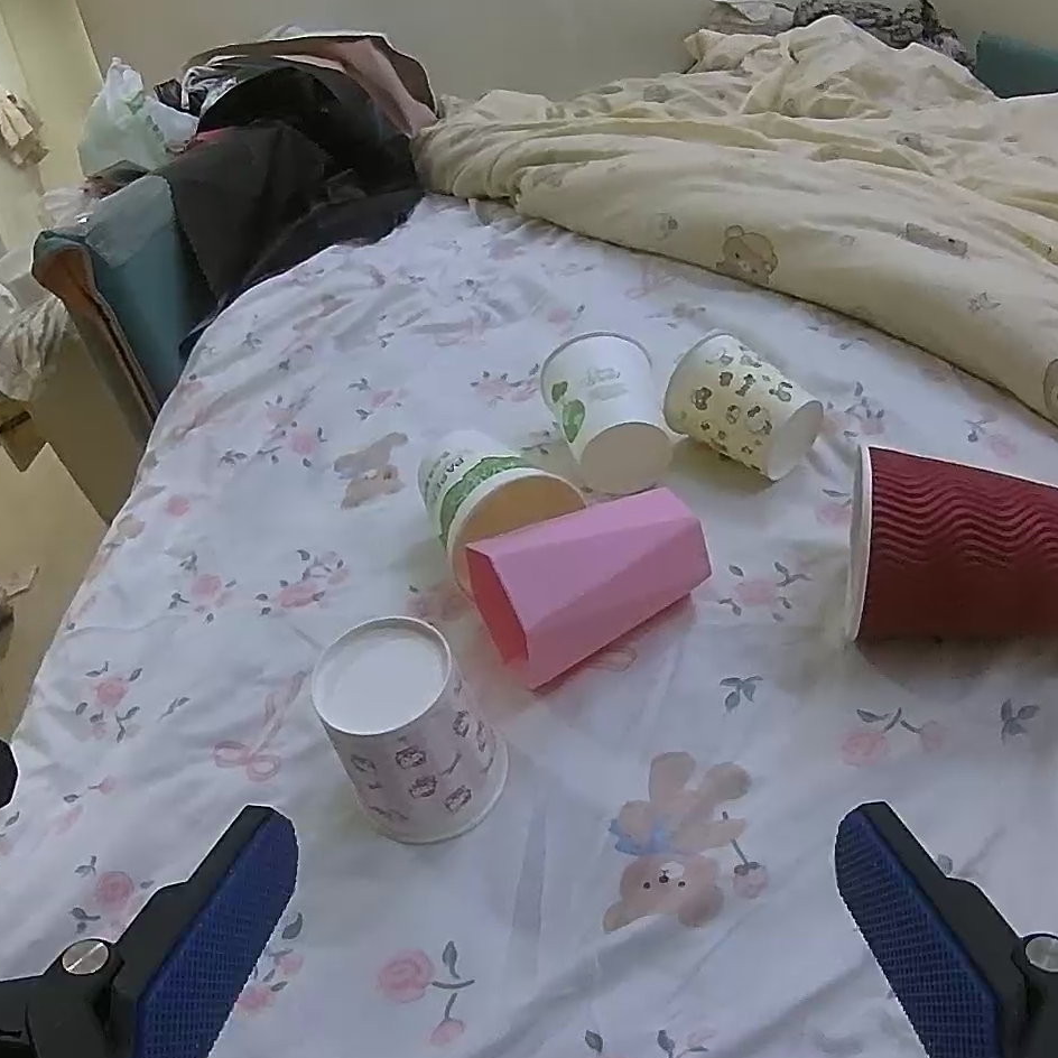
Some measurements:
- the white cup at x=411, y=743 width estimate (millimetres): 53
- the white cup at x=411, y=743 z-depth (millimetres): 231
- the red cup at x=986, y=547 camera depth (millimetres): 233
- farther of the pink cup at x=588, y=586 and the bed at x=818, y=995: pink cup
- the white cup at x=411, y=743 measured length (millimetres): 93
